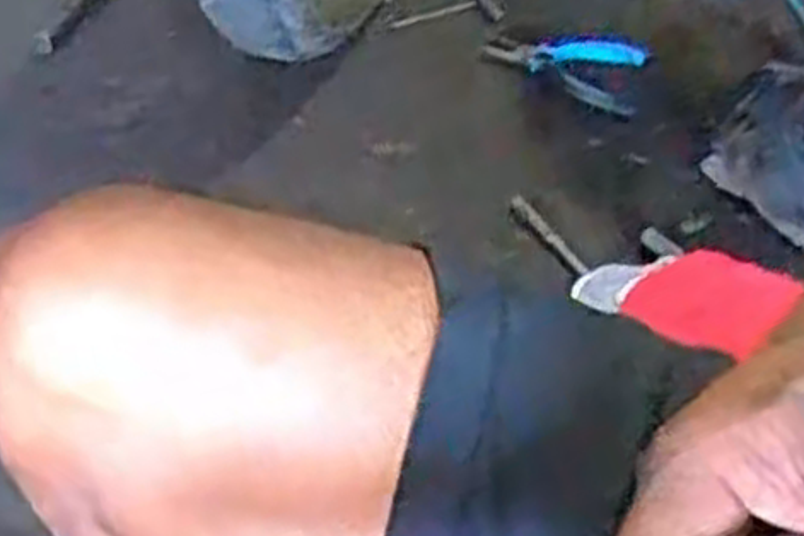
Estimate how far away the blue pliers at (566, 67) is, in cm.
117.0
